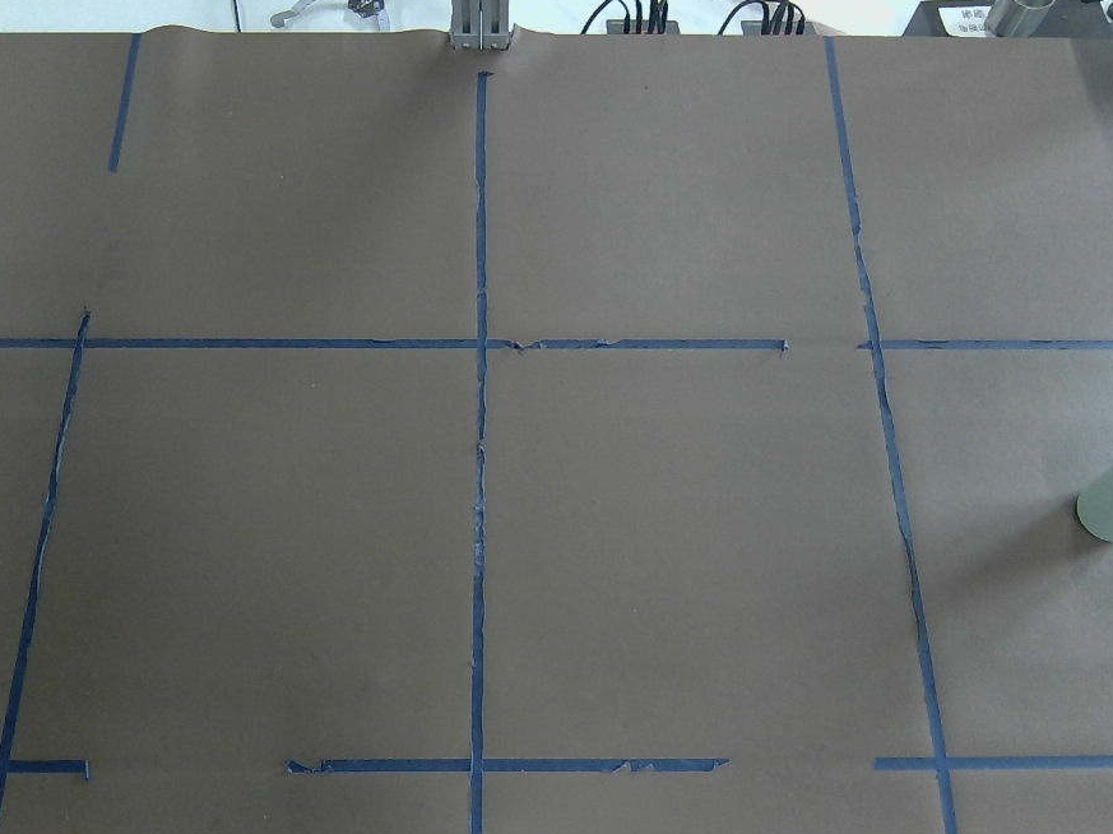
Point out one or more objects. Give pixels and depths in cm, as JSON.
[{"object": "metal cup", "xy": [1007, 15], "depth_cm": 107.9}, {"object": "aluminium frame post", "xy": [480, 19], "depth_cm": 99.1}]
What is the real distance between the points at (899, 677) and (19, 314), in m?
0.912
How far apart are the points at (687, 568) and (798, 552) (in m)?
0.104
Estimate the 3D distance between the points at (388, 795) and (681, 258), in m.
0.596
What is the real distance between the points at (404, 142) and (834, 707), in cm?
71.9
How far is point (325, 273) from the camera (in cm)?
92.5
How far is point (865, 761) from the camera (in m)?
0.759
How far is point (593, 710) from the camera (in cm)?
77.2
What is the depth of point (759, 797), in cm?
75.1
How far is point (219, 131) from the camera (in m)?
0.987
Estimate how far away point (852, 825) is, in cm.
73.8
